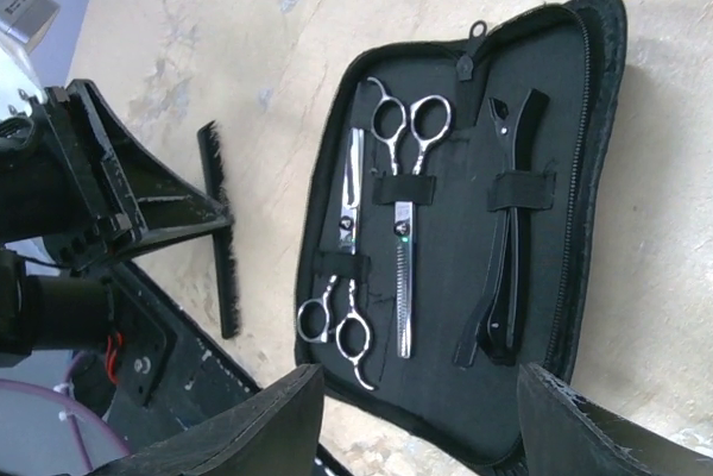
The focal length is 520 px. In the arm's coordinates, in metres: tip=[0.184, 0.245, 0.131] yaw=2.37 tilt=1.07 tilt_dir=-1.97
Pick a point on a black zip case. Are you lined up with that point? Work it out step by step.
Black zip case: at (500, 194)
Where the gripper would land if lowered vertically: (559, 371)
Error right in the image ≈ -0.011 m
Error up in the image ≈ 0.080 m
Image right, in the arm's axes = (cos(yaw), sin(yaw)) = (cos(2.37), sin(2.37)) = (-0.717, 0.697)
Image up, in the arm's axes = (-sin(yaw), cos(yaw)) = (-0.697, -0.717)
Move = error right × image right + error up × image up = -0.011 × (-0.717, 0.697) + 0.080 × (-0.697, -0.717) = (-0.048, -0.065) m
Target = tip + move = (0.184, 0.245) + (-0.048, -0.065) = (0.136, 0.180) m
Length of the move = √((-0.048)² + (-0.065)²) = 0.081 m
Lined up (within 0.02 m)? 0.081 ≥ 0.02, so no
